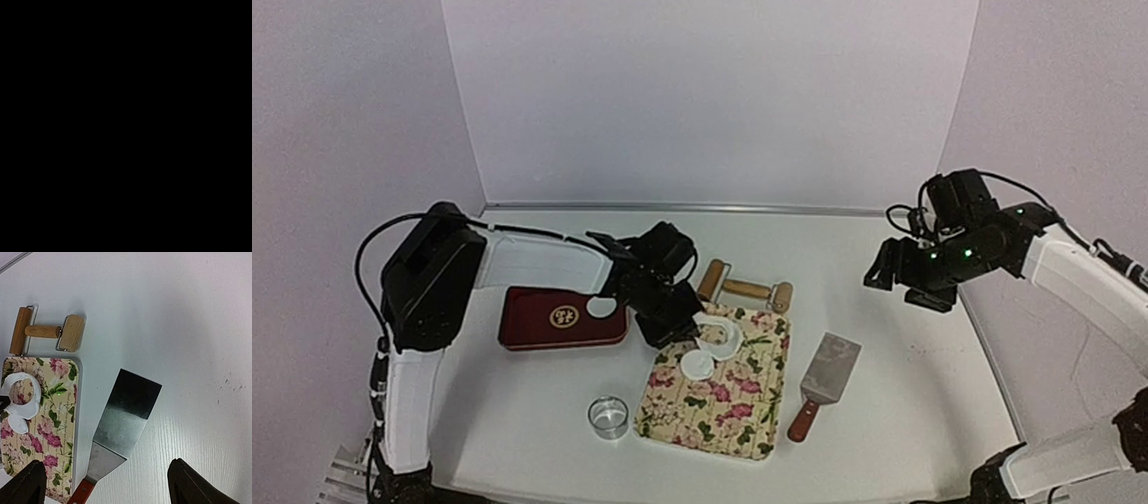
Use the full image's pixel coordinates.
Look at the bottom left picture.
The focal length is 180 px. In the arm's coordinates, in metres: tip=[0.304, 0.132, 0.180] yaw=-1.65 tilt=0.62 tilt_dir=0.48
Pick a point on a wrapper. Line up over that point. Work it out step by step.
Wrapper: at (19, 424)
Where the gripper would land: (152, 417)
Error right in the image ≈ -0.275 m
Error up in the image ≈ -0.033 m
Image right, in the arm's axes = (cos(yaw), sin(yaw)) = (cos(-1.65), sin(-1.65)) = (-0.079, -0.997)
Image up, in the arm's axes = (-sin(yaw), cos(yaw)) = (0.997, -0.079)
Move = error right · image right + error up · image up = -0.275 · (-0.079, -0.997) + (-0.033) · (0.997, -0.079) = (-0.011, 0.277) m
Goal = tip + move = (0.304, 0.132) + (-0.011, 0.277) = (0.293, 0.409) m
Length of the move = √((-0.011)² + 0.277²) = 0.277 m
Already lined up (within 0.02 m)? 0.277 ≥ 0.02, so no
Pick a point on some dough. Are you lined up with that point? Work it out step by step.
Dough: at (36, 396)
Where the gripper would land: (152, 417)
Error right in the image ≈ -0.220 m
Error up in the image ≈ 0.030 m
Image right, in the arm's axes = (cos(yaw), sin(yaw)) = (cos(-1.65), sin(-1.65)) = (-0.079, -0.997)
Image up, in the arm's axes = (-sin(yaw), cos(yaw)) = (0.997, -0.079)
Move = error right · image right + error up · image up = -0.220 · (-0.079, -0.997) + 0.030 · (0.997, -0.079) = (0.047, 0.217) m
Goal = tip + move = (0.304, 0.132) + (0.047, 0.217) = (0.351, 0.349) m
Length of the move = √(0.047² + 0.217²) = 0.222 m
Lined up (within 0.02 m)? 0.222 ≥ 0.02, so no
